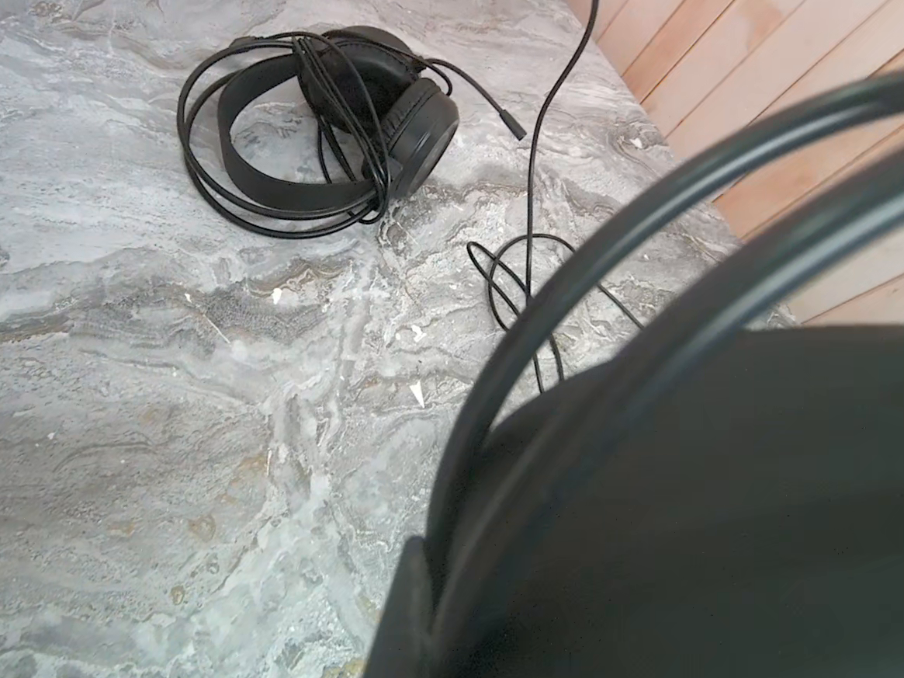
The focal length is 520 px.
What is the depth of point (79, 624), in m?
0.276
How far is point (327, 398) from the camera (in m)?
0.385
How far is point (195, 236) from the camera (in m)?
0.403
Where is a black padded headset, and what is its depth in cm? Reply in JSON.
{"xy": [371, 96], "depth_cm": 45.0}
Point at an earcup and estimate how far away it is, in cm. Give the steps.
Pixel: (422, 119)
Edges: (384, 117), (438, 158)
Apparent size = √((438 - 384)² + (158 - 117)²) = 68 px
Physical size ≈ 5.5 cm
Depth = focal length × physical size / apparent size = 520 × 5.5 / 68 = 42.1 cm
